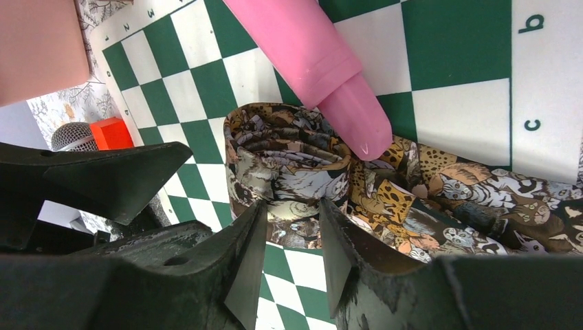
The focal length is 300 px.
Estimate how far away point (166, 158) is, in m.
0.191
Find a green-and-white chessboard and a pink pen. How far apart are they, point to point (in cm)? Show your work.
Green-and-white chessboard: pixel (472, 62), depth ≈ 11.7 cm
Pink pen: pixel (288, 25), depth ≈ 12.1 cm
Difference across the image ≈ 7.5 cm
Depth difference = 12.1 − 11.7 = 0.4 cm
Total distance = √(difference across the image² + depth difference²) = √(7.5² + 0.4²) = 7.5 cm
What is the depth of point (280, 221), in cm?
14.9
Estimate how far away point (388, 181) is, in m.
0.148
